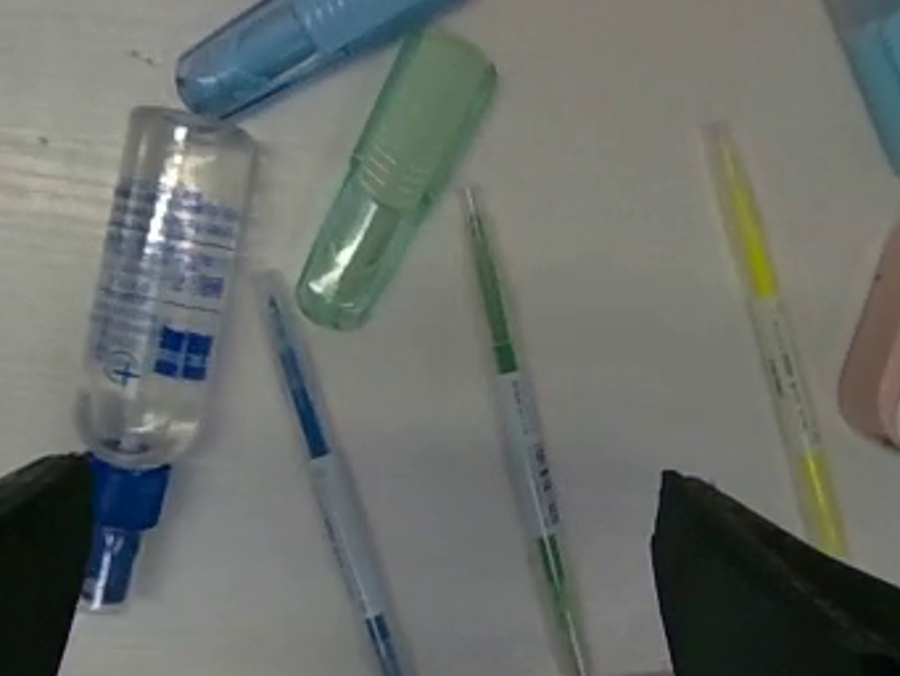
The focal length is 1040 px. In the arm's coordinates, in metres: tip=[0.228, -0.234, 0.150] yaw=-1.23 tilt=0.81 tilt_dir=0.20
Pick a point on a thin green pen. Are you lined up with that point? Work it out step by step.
Thin green pen: pixel (515, 394)
Where the gripper would land if lowered straight down: (314, 396)
Offset right in the image ≈ 0.057 m
Offset up in the image ≈ 0.000 m
Image right, in the arm's axes = (cos(yaw), sin(yaw)) = (cos(-1.23), sin(-1.23)) = (0.334, -0.942)
Image up, in the arm's axes = (-sin(yaw), cos(yaw)) = (0.942, 0.334)
Move = offset right * image right + offset up * image up = 0.057 * (0.334, -0.942) + 0.000 * (0.942, 0.334) = (0.019, -0.054) m
New position = tip + move = (0.228, -0.234) + (0.019, -0.054) = (0.247, -0.288) m
Length of the move = sqrt(0.019^2 + (-0.054)^2) = 0.057 m
Lined up (within 0.02 m)? 0.057 >= 0.02, so no
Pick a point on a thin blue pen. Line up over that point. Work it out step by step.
Thin blue pen: pixel (328, 471)
Where the gripper would land if lowered straight down: (314, 396)
Offset right in the image ≈ 0.004 m
Offset up in the image ≈ -0.022 m
Image right, in the arm's axes = (cos(yaw), sin(yaw)) = (cos(-1.23), sin(-1.23)) = (0.334, -0.942)
Image up, in the arm's axes = (-sin(yaw), cos(yaw)) = (0.942, 0.334)
Move = offset right * image right + offset up * image up = 0.004 * (0.334, -0.942) + (-0.022) * (0.942, 0.334) = (-0.019, -0.011) m
New position = tip + move = (0.228, -0.234) + (-0.019, -0.011) = (0.209, -0.245) m
Length of the move = sqrt((-0.019)^2 + (-0.011)^2) = 0.022 m
Lined up before moving (within 0.02 m)? 0.022 >= 0.02, so no
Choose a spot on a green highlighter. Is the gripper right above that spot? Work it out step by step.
Green highlighter: pixel (439, 88)
Where the gripper would land if lowered straight down: (314, 396)
Offset right in the image ≈ 0.033 m
Offset up in the image ≈ 0.083 m
Image right, in the arm's axes = (cos(yaw), sin(yaw)) = (cos(-1.23), sin(-1.23)) = (0.334, -0.942)
Image up, in the arm's axes = (-sin(yaw), cos(yaw)) = (0.942, 0.334)
Move = offset right * image right + offset up * image up = 0.033 * (0.334, -0.942) + 0.083 * (0.942, 0.334) = (0.089, -0.003) m
New position = tip + move = (0.228, -0.234) + (0.089, -0.003) = (0.317, -0.237) m
Length of the move = sqrt(0.089^2 + (-0.003)^2) = 0.089 m
Lined up (within 0.02 m)? 0.089 >= 0.02, so no
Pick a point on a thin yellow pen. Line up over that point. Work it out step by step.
Thin yellow pen: pixel (795, 418)
Where the gripper would land if lowered straight down: (314, 396)
Offset right in the image ≈ 0.142 m
Offset up in the image ≈ -0.008 m
Image right, in the arm's axes = (cos(yaw), sin(yaw)) = (cos(-1.23), sin(-1.23)) = (0.334, -0.942)
Image up, in the arm's axes = (-sin(yaw), cos(yaw)) = (0.942, 0.334)
Move = offset right * image right + offset up * image up = 0.142 * (0.334, -0.942) + (-0.008) * (0.942, 0.334) = (0.040, -0.136) m
New position = tip + move = (0.228, -0.234) + (0.040, -0.136) = (0.268, -0.370) m
Length of the move = sqrt(0.040^2 + (-0.136)^2) = 0.142 m
Lined up before moving (within 0.02 m)? 0.142 >= 0.02, so no
